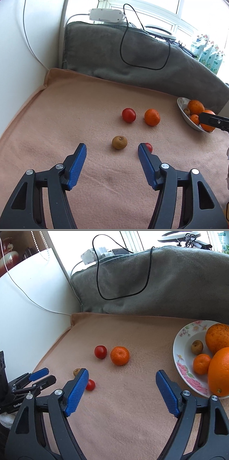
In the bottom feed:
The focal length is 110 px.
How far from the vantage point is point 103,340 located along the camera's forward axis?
312mm

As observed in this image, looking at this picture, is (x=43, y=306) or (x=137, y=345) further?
(x=43, y=306)

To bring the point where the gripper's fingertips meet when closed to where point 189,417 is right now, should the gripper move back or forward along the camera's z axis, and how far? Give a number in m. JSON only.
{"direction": "back", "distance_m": 0.087}

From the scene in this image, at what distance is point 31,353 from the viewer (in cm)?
33.1

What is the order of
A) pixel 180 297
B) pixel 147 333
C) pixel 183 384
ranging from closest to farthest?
pixel 183 384 < pixel 180 297 < pixel 147 333

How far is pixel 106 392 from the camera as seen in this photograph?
0.665ft

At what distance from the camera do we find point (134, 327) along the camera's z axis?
297 mm

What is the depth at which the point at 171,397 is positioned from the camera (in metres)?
0.067

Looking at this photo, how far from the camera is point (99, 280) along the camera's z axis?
0.279 m

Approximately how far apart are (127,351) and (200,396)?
173mm

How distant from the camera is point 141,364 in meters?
0.216

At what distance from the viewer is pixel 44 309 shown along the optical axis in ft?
1.121

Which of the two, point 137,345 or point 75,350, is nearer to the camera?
point 137,345

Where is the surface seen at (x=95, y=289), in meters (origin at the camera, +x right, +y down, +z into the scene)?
(-0.071, -0.195, 0.340)

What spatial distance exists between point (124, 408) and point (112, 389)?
1.92 inches

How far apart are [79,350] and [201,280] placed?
0.367 meters

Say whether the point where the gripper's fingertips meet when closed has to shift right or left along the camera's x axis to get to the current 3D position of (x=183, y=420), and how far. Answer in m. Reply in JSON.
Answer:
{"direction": "right", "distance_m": 0.030}

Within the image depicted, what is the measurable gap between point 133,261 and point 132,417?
320 millimetres

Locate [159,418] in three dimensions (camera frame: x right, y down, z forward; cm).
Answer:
(6.9, 11.7, 13.1)

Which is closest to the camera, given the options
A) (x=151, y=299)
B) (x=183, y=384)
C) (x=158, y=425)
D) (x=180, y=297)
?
(x=158, y=425)

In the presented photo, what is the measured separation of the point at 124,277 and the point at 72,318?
0.983 feet

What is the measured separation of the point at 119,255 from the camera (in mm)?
205

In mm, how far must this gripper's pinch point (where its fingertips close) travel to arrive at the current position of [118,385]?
89

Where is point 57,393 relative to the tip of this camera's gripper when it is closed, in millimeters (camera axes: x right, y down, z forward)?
(-53, 5, -61)

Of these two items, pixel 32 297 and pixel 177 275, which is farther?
pixel 32 297

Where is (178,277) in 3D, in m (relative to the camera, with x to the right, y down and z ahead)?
(0.127, -0.135, 0.157)

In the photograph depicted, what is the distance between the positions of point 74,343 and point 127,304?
21.9 centimetres
